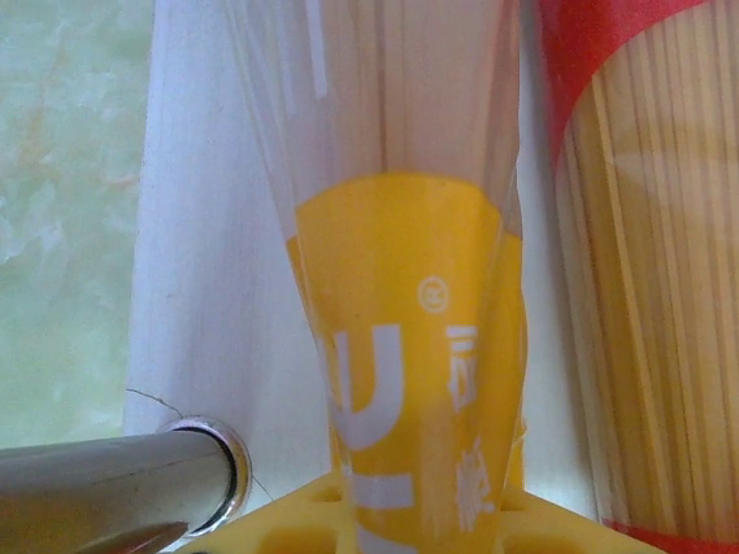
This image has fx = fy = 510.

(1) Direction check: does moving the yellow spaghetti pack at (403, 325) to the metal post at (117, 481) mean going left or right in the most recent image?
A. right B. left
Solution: B
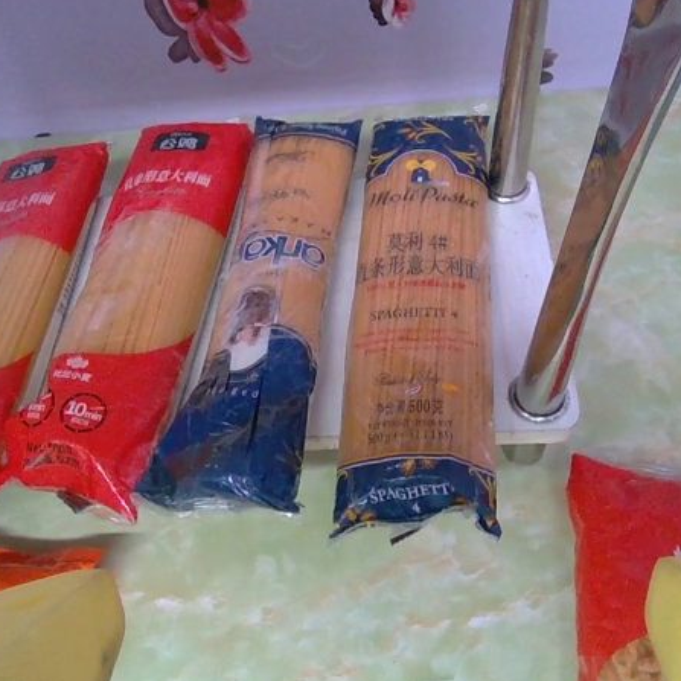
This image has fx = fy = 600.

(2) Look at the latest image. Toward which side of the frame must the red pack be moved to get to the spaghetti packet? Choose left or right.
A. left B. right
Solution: B
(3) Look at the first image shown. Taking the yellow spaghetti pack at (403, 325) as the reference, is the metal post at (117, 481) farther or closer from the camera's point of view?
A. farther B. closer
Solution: A
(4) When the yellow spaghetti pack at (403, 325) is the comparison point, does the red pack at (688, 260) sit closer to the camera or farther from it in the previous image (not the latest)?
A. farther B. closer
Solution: A
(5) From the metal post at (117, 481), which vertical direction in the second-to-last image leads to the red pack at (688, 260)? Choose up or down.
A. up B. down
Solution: A
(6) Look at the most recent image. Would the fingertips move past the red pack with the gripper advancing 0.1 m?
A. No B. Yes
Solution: A
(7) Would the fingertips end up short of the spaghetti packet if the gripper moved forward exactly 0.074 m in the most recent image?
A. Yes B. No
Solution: A
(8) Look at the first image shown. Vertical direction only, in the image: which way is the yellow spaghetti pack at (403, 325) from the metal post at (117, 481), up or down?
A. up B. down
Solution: A
